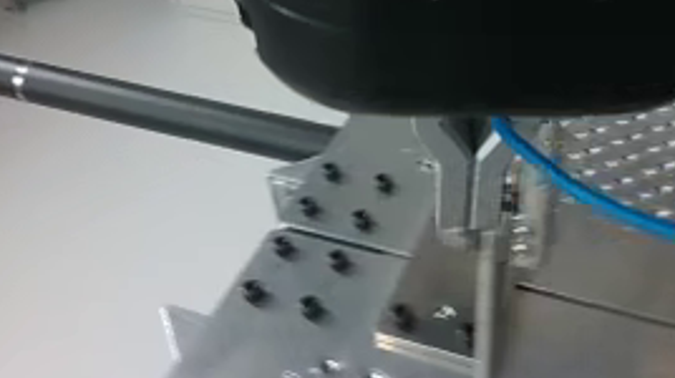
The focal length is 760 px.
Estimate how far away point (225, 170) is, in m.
1.476
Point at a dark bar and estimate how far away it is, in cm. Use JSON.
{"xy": [283, 137], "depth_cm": 49.8}
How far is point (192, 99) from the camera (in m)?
0.521
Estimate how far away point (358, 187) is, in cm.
40.9
